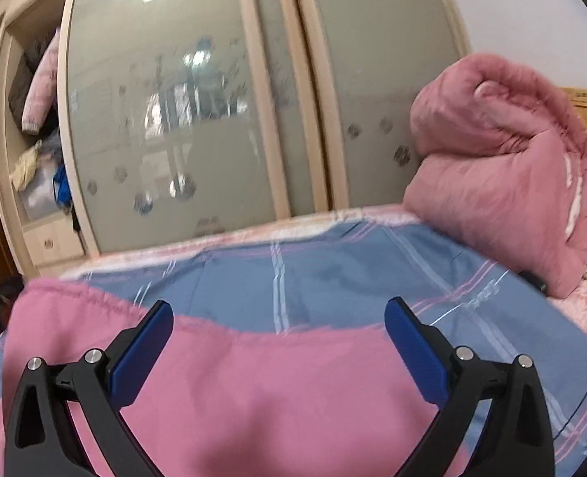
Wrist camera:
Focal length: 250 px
Prompt: Find any sheet. Give the pixel, then the depth in cm.
Response: [325, 281], 50.0 cm

Prompt: Tell me how far into the scene the spot at [192, 132] sits, measured from the camera.
Response: about 73.5 cm

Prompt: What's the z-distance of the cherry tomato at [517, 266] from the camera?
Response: can't see any cherry tomato

